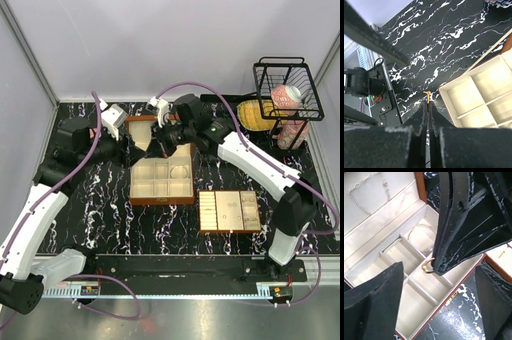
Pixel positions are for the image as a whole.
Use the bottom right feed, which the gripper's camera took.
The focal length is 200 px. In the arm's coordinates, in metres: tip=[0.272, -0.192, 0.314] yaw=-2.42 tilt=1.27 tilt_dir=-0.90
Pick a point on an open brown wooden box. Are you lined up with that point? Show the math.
Open brown wooden box: at (411, 339)
Where the gripper would land if it went straight down: (417, 307)
Gap right in the picture ≈ -0.009 m
Gap up in the picture ≈ -0.059 m
Picture right, in the arm's axes = (cos(yaw), sin(yaw)) = (cos(-2.42), sin(-2.42)) = (-0.751, -0.661)
Picture up, in the arm's axes = (-sin(yaw), cos(yaw)) = (0.661, -0.751)
Move = gap right * picture right + gap up * picture up = -0.009 * (-0.751, -0.661) + (-0.059) * (0.661, -0.751) = (-0.032, 0.050) m
New position = tip + move = (0.272, -0.192) + (-0.032, 0.050) = (0.240, -0.142) m
Distance to move = sqrt((-0.032)^2 + 0.050^2) = 0.059 m
Lined up (within 0.02 m)? 0.059 >= 0.02, so no
